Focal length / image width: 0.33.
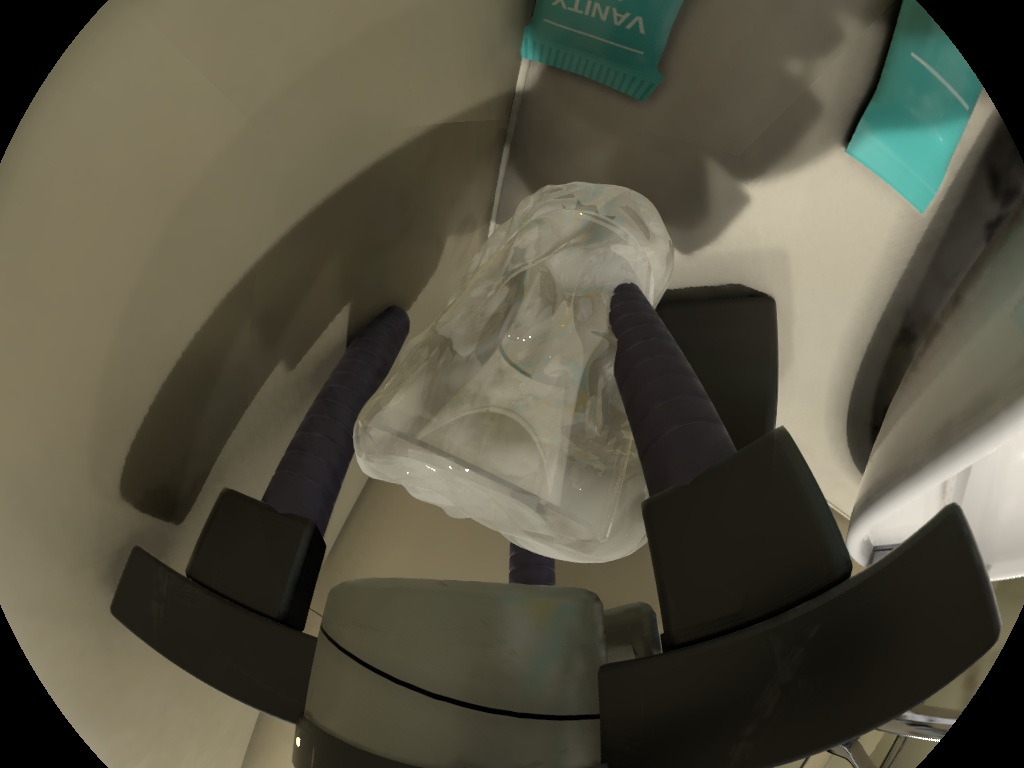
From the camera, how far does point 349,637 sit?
0.107ft

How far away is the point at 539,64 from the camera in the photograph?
0.294 feet

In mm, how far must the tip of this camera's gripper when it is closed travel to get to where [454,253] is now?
56

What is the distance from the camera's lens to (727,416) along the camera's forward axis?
116mm

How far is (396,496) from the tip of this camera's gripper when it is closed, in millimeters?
129

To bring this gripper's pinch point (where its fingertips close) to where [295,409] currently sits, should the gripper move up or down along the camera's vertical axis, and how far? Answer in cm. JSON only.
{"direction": "down", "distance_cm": 2.5}

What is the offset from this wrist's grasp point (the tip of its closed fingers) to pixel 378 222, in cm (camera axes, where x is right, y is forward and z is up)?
(-3.6, -5.6, 2.9)

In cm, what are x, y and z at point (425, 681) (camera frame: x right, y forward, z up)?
(-1.0, 2.7, -3.4)

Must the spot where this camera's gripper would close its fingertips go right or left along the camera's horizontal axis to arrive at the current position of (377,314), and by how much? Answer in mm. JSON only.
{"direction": "left", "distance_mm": 47}

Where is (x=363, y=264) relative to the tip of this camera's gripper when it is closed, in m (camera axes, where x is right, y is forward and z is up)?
(-0.042, -0.051, 0.018)

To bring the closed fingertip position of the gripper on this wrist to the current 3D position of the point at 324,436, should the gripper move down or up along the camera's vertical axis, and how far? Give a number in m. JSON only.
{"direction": "down", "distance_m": 0.030}

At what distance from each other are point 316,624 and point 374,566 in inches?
2.58

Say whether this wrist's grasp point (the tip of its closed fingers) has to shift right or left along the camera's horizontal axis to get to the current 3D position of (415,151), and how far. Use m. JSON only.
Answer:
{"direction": "left", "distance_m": 0.026}

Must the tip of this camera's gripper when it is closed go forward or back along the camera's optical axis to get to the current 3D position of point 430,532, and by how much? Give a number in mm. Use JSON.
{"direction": "forward", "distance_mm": 55}

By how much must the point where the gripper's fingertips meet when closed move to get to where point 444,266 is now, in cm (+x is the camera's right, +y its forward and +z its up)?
(-3.0, 1.3, 3.9)

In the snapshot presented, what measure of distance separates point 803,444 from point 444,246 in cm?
30.6

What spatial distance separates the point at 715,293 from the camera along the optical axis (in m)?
0.150

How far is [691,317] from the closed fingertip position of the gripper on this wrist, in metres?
0.098

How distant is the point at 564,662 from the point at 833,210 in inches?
6.57

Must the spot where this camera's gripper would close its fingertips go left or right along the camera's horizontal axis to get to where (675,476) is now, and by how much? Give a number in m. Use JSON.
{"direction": "right", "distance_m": 0.026}
